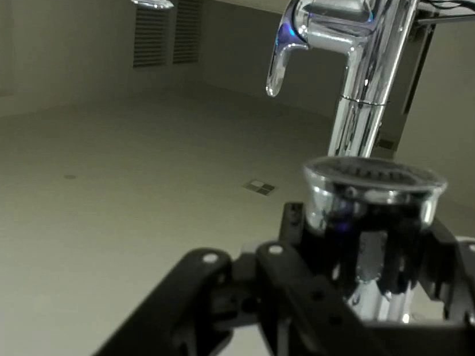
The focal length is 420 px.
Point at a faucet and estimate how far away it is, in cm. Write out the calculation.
Pixel: (353, 20)
Edges: (277, 32), (396, 70)
Size in pixels = √((396 - 277)² + (70 - 32)²) = 125 px
Real size ≈ 9.6 cm
Depth = focal length × real size / size in pixels = 420 × 9.6 / 125 = 32.3 cm
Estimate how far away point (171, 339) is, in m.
0.089
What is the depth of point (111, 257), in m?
3.015
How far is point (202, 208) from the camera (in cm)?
391.7
